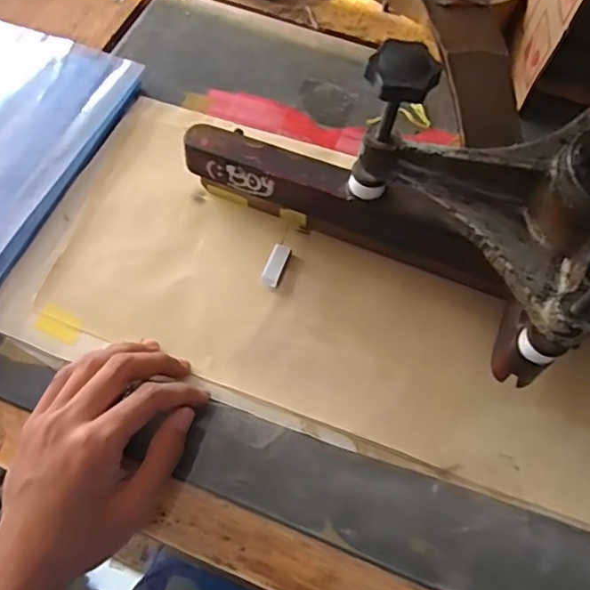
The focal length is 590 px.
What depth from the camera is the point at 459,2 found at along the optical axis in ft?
1.24

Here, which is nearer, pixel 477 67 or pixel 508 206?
pixel 508 206

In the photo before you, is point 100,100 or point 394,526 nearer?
point 394,526

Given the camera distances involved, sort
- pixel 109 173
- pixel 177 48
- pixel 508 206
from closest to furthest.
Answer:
1. pixel 508 206
2. pixel 109 173
3. pixel 177 48

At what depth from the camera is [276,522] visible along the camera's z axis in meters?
0.34

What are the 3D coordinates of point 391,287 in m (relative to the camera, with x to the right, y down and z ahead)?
(0.068, -0.005, 0.420)

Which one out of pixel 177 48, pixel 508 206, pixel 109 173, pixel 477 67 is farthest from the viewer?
pixel 177 48

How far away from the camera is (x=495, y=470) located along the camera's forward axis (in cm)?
36.2

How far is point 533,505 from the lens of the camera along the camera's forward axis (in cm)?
35.4

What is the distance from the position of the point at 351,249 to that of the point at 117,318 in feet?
0.56

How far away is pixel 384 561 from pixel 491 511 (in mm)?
70

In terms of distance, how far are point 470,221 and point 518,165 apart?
1.43 inches

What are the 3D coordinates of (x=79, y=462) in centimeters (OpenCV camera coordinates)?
(-11.1, 8.6, 30.1)

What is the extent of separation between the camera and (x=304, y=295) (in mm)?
408

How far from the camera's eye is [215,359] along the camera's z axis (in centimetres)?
38.3

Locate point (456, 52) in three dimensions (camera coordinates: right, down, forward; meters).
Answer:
(0.101, -0.151, 0.371)

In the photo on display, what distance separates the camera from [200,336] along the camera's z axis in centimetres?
38.9

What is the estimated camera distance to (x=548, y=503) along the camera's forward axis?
1.164 feet

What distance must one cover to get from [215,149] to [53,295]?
0.483ft

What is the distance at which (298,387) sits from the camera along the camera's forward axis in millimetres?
381

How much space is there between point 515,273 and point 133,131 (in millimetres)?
315

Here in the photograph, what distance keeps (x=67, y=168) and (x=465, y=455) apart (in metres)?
0.34
